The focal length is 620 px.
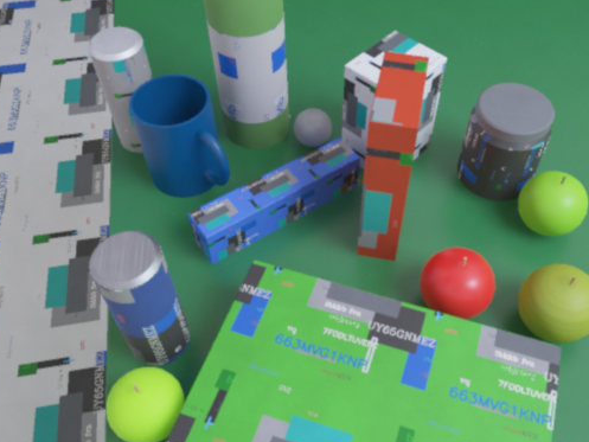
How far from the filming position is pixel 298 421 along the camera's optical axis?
1.517 ft

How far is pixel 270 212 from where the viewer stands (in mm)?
615

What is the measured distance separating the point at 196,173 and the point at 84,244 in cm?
112.6

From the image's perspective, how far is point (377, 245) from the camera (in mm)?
599

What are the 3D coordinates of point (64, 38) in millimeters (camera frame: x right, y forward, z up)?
(-808, 2237, 642)

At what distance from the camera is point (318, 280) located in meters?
0.539

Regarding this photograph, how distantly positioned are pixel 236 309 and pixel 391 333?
0.131 m

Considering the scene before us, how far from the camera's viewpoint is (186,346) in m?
0.557

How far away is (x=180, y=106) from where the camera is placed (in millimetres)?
670

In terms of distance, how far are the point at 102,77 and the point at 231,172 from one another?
163 millimetres

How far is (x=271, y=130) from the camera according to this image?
700mm

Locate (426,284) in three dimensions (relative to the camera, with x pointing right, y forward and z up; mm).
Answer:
(117, 546, -57)

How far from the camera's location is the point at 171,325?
20.19 inches

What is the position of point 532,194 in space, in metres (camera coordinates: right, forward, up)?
(0.233, 0.596, 0.025)

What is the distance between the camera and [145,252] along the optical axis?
46.3 centimetres
